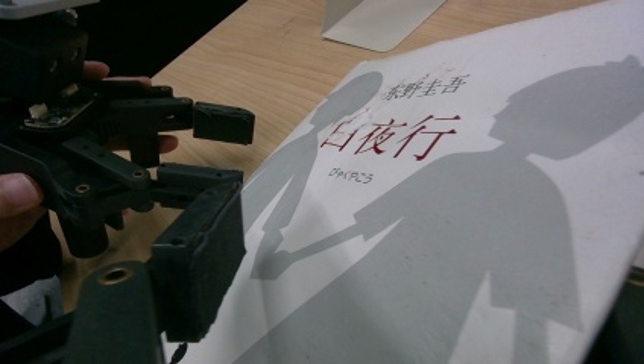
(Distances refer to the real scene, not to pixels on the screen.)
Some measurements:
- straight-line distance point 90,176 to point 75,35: 8.1 centimetres.
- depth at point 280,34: 36.0 centimetres.
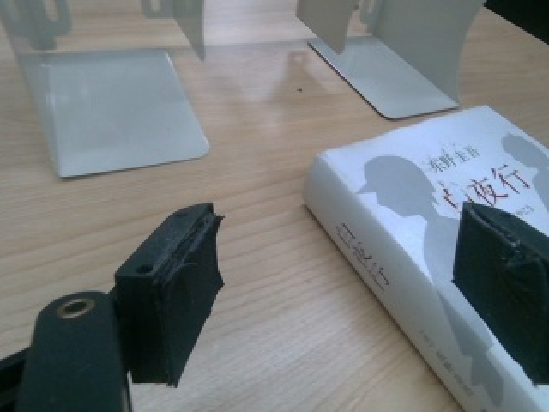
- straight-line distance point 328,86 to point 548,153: 16.9 centimetres.
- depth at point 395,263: 16.2 centimetres.
